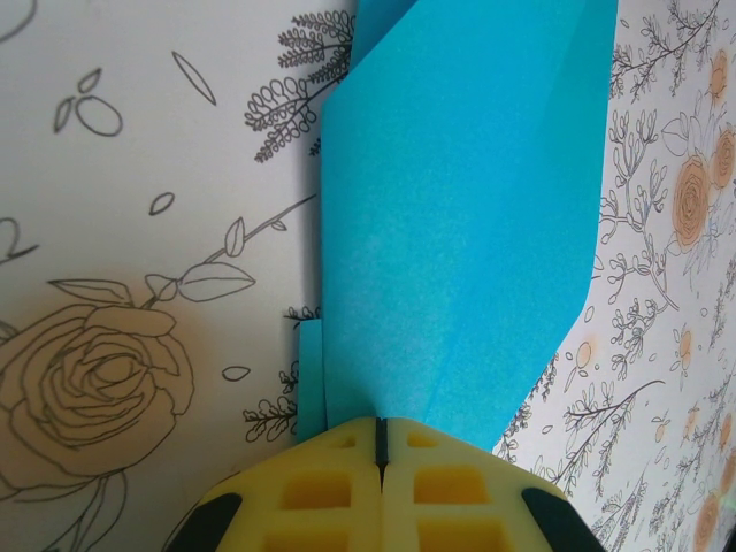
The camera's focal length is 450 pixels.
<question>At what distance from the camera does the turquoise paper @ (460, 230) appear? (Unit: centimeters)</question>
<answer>9.6 cm</answer>
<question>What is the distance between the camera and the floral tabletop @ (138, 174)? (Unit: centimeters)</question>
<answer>6.4 cm</answer>
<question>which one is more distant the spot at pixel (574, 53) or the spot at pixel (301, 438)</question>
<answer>the spot at pixel (574, 53)</answer>
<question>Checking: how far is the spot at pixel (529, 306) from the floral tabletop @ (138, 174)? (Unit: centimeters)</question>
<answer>9.5 cm</answer>
